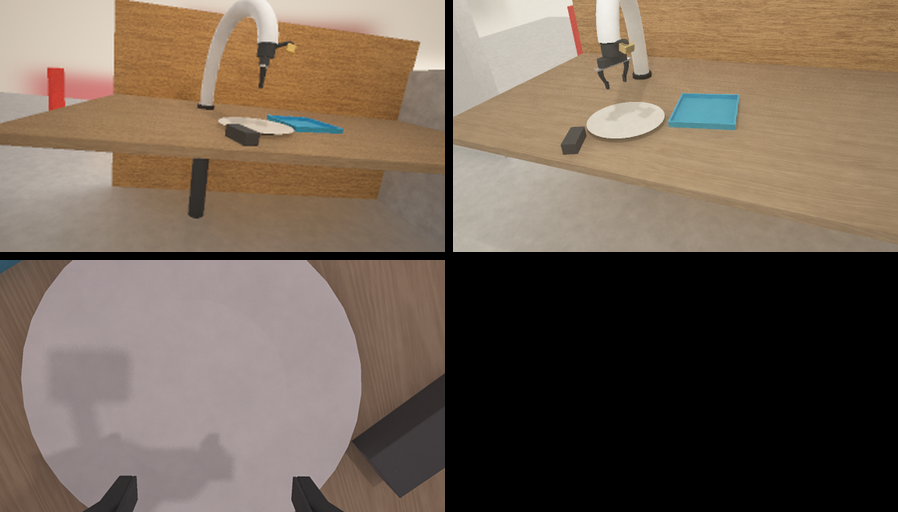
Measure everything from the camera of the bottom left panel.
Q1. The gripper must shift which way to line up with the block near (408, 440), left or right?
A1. right

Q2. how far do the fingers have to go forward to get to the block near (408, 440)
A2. 4.4 in

